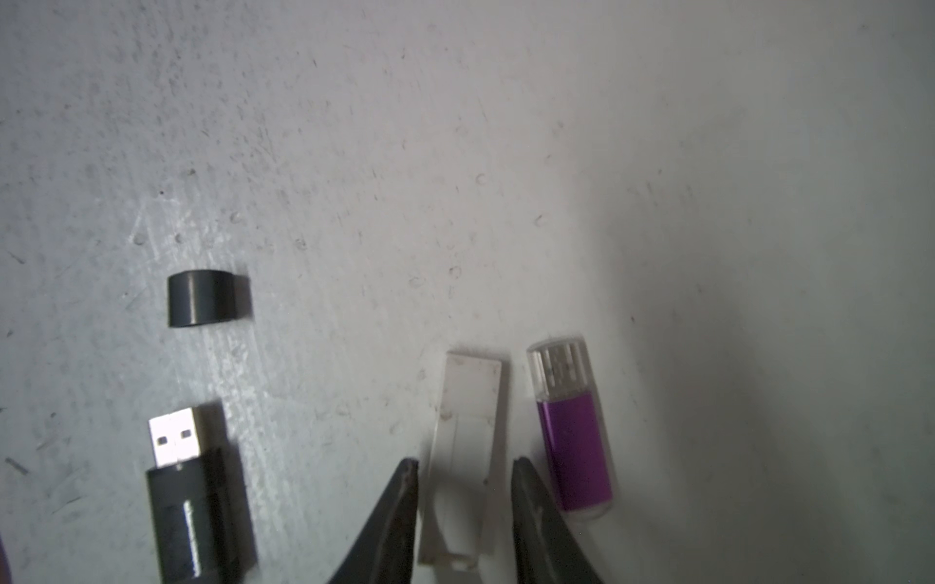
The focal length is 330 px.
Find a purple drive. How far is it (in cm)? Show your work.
Pixel: (560, 368)
Edge pixels: (543, 434), (598, 424)
Apparent span = √((598 − 543)² + (434 − 424)²) = 56 px
Physical span ≈ 1.7 cm
Distance = focal length × physical span ÷ apparent span = 330 × 1.7 ÷ 56 = 10.0 cm
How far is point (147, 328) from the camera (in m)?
0.099
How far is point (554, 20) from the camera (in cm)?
12.4
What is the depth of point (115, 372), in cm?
9.7
